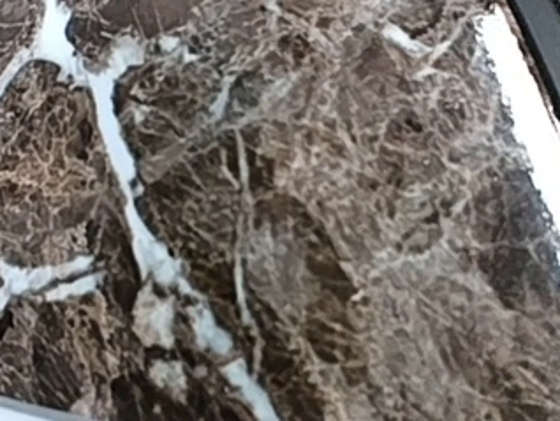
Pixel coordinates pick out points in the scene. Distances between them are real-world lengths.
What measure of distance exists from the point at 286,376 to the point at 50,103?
93mm

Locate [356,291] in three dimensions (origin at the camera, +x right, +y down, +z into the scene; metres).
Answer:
(0.016, 0.016, 0.122)

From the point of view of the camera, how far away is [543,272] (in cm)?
11.3

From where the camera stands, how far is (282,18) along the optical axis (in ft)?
0.453

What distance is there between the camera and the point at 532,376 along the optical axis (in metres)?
0.110

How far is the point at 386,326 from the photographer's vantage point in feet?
0.390

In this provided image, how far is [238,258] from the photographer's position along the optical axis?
130 millimetres

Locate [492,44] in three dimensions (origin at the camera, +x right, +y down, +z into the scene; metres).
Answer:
(0.047, -0.037, 0.124)

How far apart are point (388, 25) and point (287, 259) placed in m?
0.057

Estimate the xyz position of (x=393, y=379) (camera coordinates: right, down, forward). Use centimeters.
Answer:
(2.3, 3.4, 11.7)

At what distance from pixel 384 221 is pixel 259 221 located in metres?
0.027

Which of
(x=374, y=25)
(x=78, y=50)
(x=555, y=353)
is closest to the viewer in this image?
(x=555, y=353)

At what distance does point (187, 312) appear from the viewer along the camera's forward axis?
0.130m

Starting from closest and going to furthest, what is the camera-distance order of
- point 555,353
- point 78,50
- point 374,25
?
point 555,353
point 374,25
point 78,50

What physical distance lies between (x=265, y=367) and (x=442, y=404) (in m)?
0.037

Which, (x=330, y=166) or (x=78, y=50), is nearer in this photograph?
(x=330, y=166)

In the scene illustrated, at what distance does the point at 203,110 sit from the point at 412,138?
4.8 centimetres

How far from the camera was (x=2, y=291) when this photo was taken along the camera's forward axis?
14.4 cm

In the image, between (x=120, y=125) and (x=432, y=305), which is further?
(x=120, y=125)

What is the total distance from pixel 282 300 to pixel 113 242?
0.141ft

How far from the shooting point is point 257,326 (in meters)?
0.126

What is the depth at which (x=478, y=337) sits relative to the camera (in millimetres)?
114
